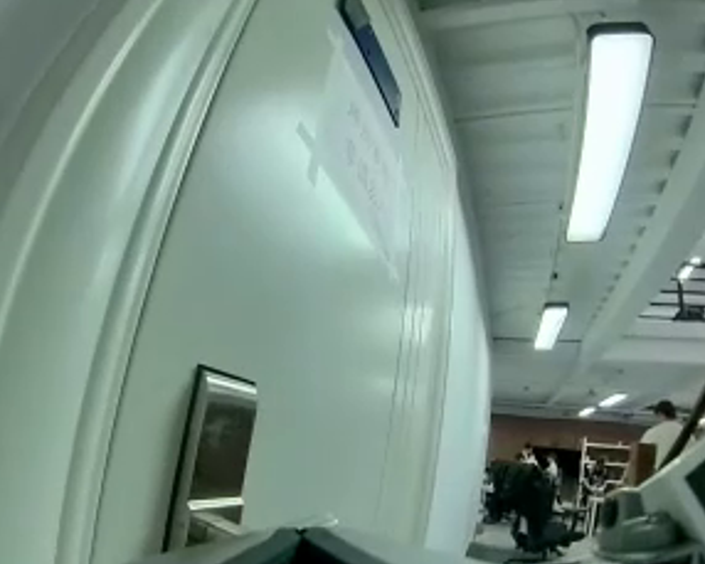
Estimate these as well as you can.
Need to know how much deeper the lock plate at (x=215, y=451) is than point (x=80, y=380). -> 93 mm farther.
how far is it point (x=70, y=547) to the lock plate at (x=215, y=451) -> My estimate is 126 mm.
Estimate how far point (x=28, y=72) lies from point (x=336, y=311) in the physical scene. -> Looks like 399 mm.
What's the distance from my viewpoint to point (x=70, y=547)? -> About 135 mm.
I'm trying to figure out if point (x=8, y=323) or point (x=213, y=486) is closer to the camera. Which? -> Looks like point (x=8, y=323).
Please tell me the depth of point (x=28, y=72) as seen from the camera. -> Somewhere near 135 mm.
